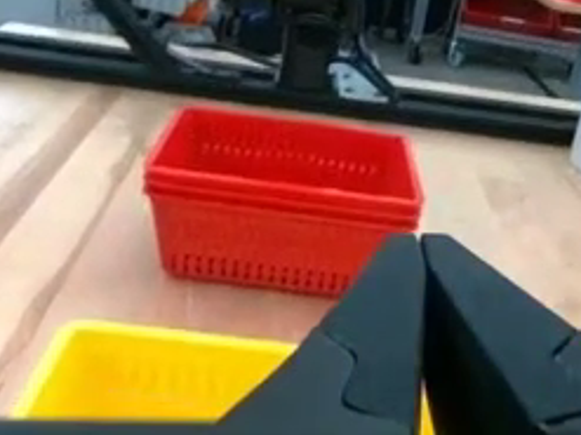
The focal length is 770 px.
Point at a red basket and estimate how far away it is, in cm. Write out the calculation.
Position in the image: (283, 196)
Endpoints: (146, 187), (417, 220)
Size in the image = √((417 − 146)² + (220 − 187)²) = 273 px
Actual size ≈ 14.8 cm
Distance from the camera = focal length × actual size ÷ size in the image = 770 × 14.8 ÷ 273 = 41.7 cm
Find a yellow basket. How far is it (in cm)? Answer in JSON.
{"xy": [121, 372], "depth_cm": 26.0}
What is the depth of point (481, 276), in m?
0.089
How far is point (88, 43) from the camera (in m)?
0.787
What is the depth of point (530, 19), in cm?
429.8
